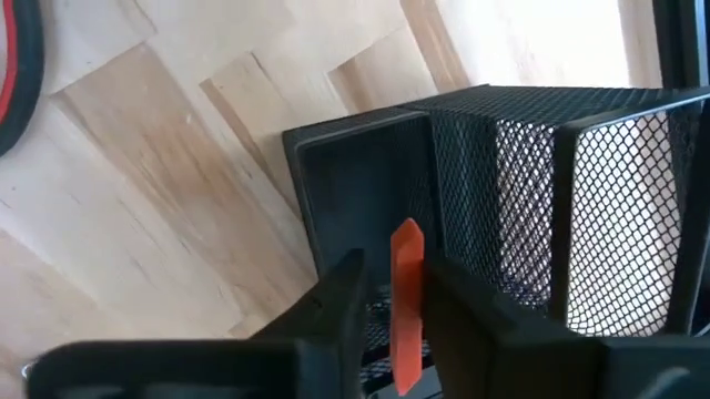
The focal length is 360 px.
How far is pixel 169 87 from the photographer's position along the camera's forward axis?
0.435 feet

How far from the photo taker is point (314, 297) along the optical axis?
0.073 meters

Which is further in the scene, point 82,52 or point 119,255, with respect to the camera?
point 119,255

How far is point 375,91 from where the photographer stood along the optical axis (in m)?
0.161

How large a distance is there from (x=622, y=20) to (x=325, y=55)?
0.171 meters

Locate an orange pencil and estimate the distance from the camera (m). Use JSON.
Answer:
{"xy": [405, 299], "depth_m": 0.094}

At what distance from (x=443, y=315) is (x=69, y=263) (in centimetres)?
14.5

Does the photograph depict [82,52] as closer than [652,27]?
Yes

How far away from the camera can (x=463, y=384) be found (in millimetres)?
72

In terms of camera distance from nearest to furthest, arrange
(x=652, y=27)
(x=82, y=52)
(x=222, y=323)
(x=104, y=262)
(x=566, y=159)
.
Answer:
(x=566, y=159) < (x=82, y=52) < (x=104, y=262) < (x=222, y=323) < (x=652, y=27)

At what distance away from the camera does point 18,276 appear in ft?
0.440

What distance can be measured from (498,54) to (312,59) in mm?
94

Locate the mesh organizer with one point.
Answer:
(533, 190)

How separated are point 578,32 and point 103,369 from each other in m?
0.233

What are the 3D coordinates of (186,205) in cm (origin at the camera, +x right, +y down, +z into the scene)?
(-7.3, 0.3, 14.8)

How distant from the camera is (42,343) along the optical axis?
0.144 metres

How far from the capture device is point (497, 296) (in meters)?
0.072

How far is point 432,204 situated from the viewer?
0.184 metres

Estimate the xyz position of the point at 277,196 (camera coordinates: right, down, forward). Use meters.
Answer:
(-0.038, -0.001, 0.160)
